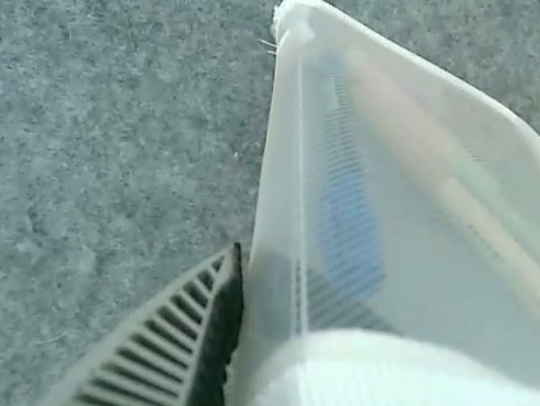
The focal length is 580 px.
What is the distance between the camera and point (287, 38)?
22.9cm

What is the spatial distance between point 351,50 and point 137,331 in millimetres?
161

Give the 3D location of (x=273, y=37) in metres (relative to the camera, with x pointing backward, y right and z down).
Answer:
(-0.241, 0.002, -0.069)

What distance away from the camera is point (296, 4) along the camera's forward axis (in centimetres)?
23.9

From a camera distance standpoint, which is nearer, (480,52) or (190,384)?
(190,384)

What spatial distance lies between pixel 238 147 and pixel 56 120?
7.0 centimetres

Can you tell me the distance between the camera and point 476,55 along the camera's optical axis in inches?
10.17

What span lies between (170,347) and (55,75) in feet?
0.521

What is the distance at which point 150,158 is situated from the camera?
23.4cm

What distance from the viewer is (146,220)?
23.4 centimetres

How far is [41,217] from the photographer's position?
0.746 feet

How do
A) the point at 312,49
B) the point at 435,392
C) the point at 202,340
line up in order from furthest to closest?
the point at 312,49
the point at 202,340
the point at 435,392

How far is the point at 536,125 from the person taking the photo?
10.43 inches

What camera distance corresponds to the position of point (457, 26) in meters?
0.256

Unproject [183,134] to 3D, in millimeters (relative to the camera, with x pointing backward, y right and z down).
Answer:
(-235, -35, -28)

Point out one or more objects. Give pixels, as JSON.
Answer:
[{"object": "translucent white plastic pouch", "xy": [411, 272]}, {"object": "blurred blue strip", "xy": [350, 211]}]

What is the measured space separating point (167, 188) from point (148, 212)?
0.012 meters

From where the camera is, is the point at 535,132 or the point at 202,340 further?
the point at 535,132
